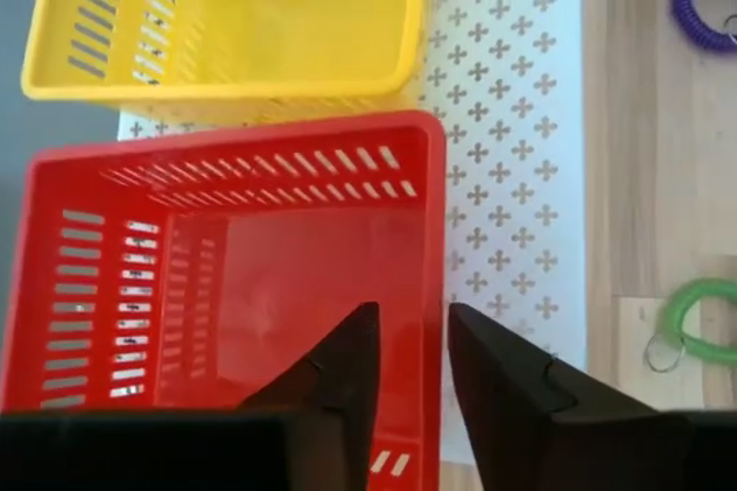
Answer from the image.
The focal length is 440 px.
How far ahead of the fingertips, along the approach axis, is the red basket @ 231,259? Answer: 3.4 in
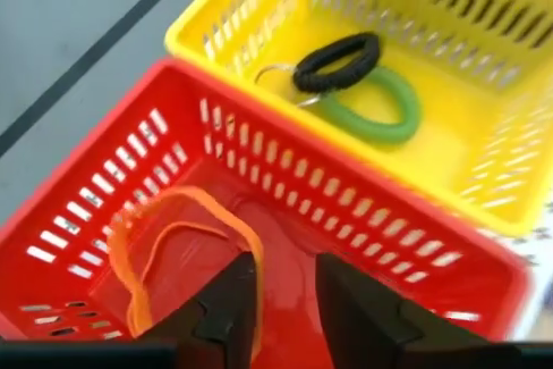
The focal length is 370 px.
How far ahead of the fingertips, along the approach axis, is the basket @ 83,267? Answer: 1.9 in
